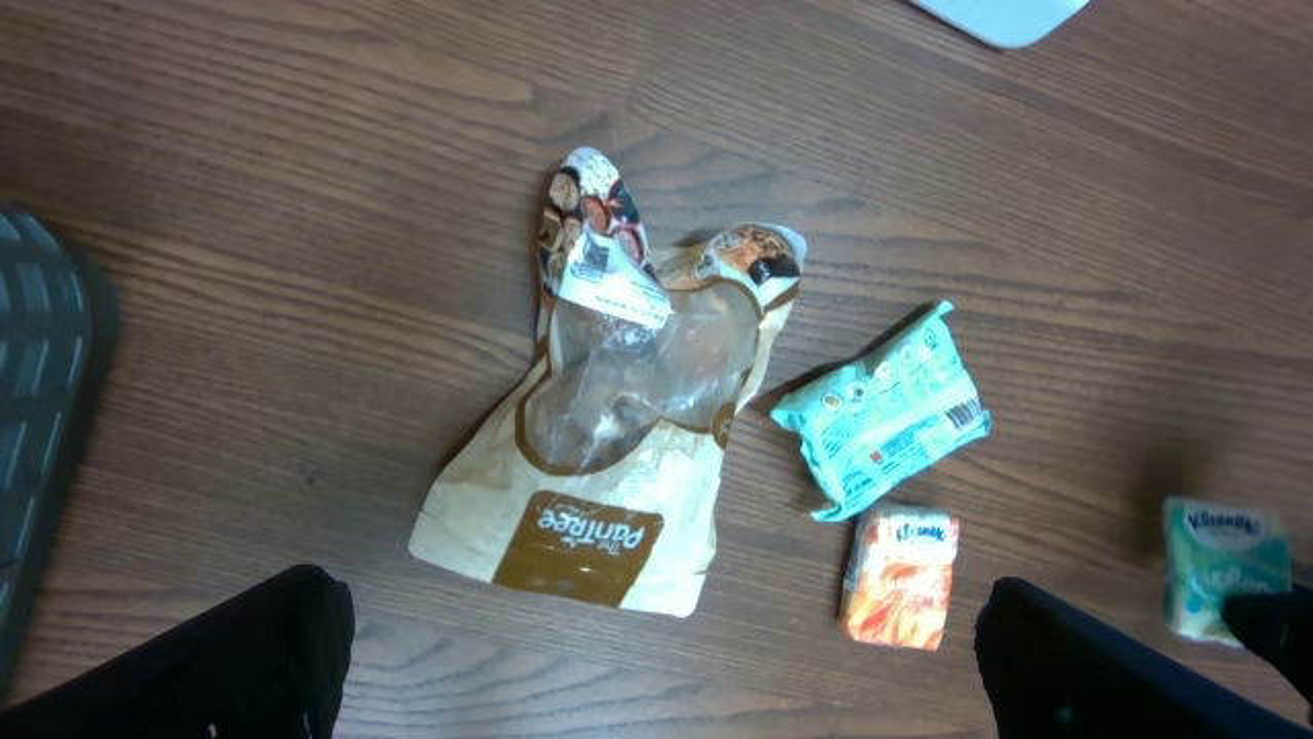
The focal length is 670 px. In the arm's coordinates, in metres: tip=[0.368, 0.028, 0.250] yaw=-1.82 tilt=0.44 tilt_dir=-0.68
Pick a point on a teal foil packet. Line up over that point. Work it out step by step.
Teal foil packet: pixel (1227, 542)
Spot straight below the gripper: (567, 418)
Offset right in the image ≈ 0.356 m
Offset up in the image ≈ -0.072 m
Image right, in the arm's axes = (cos(yaw), sin(yaw)) = (cos(-1.82), sin(-1.82)) = (-0.247, -0.969)
Image up, in the arm's axes = (-sin(yaw), cos(yaw)) = (0.969, -0.247)
Move = offset right * image right + offset up * image up = 0.356 * (-0.247, -0.969) + (-0.072) * (0.969, -0.247) = (-0.158, -0.327) m
New position = tip + move = (0.368, 0.028) + (-0.158, -0.327) = (0.210, -0.299) m
Distance to move = sqrt((-0.158)^2 + (-0.327)^2) = 0.363 m
Lined up before the move (within 0.02 m)? 0.363 >= 0.02, so no
